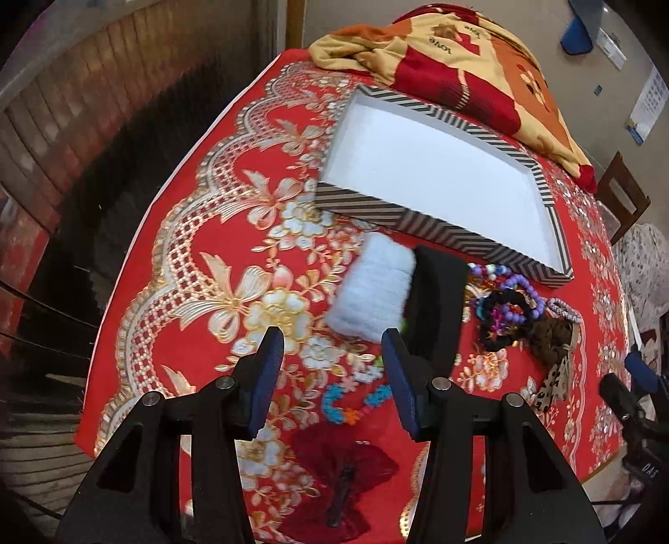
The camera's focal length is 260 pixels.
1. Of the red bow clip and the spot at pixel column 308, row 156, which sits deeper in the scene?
the spot at pixel column 308, row 156
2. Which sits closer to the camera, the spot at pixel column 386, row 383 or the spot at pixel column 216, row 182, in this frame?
the spot at pixel column 386, row 383
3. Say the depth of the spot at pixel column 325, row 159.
approx. 22.3cm
